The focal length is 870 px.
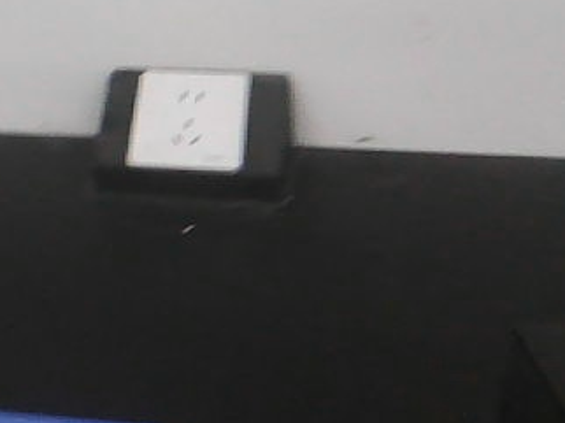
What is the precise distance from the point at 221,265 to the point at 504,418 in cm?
47.3

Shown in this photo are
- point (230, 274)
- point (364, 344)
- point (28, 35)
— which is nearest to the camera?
point (364, 344)

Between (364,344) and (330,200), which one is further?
(330,200)

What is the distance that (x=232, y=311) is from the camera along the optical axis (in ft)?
1.841

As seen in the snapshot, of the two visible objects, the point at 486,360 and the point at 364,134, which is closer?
the point at 486,360

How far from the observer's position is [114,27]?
702 mm

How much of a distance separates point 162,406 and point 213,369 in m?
0.039

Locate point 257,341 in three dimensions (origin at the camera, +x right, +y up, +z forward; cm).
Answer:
(-1.6, -7.9, 53.8)

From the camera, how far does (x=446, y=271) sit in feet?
1.956

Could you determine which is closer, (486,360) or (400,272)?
(486,360)

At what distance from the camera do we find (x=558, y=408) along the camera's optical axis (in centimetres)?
11.3

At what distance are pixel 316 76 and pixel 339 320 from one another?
0.235 meters

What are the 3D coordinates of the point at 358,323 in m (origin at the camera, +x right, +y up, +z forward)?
(0.047, -0.070, 0.552)

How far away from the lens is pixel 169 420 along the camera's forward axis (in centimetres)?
48.6

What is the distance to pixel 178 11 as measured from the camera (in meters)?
0.689

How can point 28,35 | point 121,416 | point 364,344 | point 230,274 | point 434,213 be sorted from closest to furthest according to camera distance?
1. point 121,416
2. point 364,344
3. point 230,274
4. point 434,213
5. point 28,35

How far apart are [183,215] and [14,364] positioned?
0.591 feet

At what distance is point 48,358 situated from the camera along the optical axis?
1.726 feet

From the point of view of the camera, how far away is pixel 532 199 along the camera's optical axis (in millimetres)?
665

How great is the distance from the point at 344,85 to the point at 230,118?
0.101 meters

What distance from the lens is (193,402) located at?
19.56 inches

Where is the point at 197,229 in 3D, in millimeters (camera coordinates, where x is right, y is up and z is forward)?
(-63, -13, 638)

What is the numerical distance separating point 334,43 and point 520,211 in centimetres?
19.2
